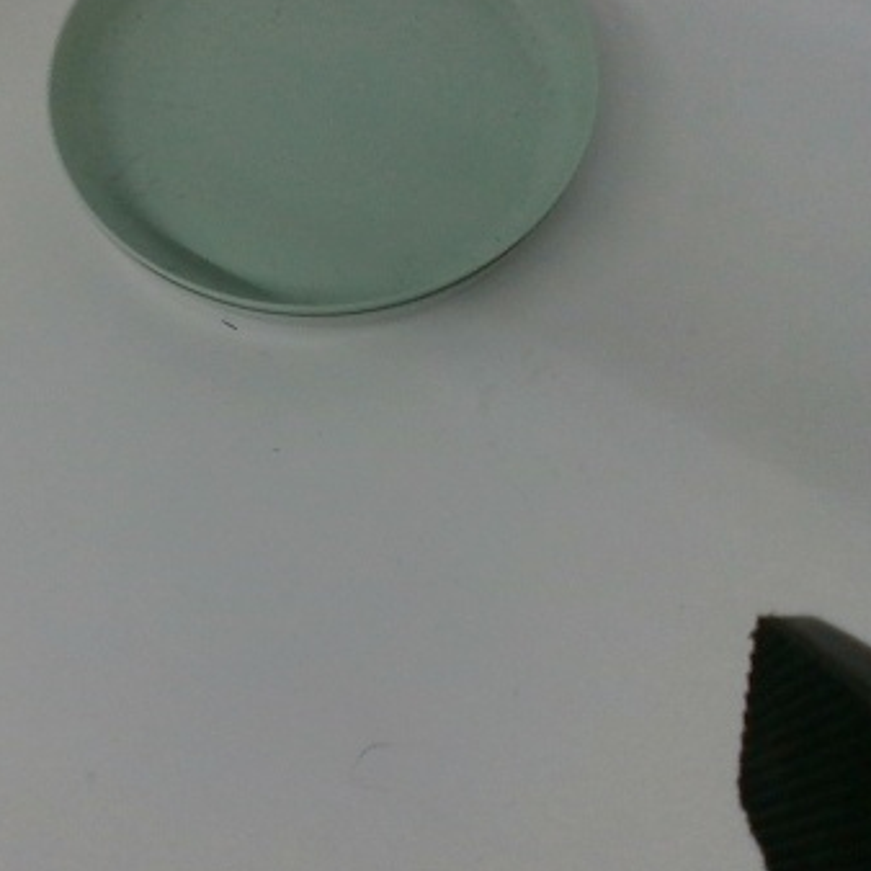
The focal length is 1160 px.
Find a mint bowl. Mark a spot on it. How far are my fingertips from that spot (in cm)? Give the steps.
Where the fingertips would meet: pixel (369, 758), depth: about 11.9 cm
Mint bowl: pixel (328, 130), depth: about 41.0 cm
Ahead = object depth - fingertip depth = 41.0 - 11.9 = 29.1 cm
Right of the fingertips: about 0.4 cm
Down from the fingertips: about -14.3 cm
Distance = sqrt(ahead^2 + right^2 + down^2) = sqrt(29.1^2 + 0.4^2 + (-14.3)^2) = 32.4 cm
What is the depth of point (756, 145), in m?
0.408
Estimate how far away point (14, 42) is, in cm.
43.2
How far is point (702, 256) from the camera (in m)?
0.390
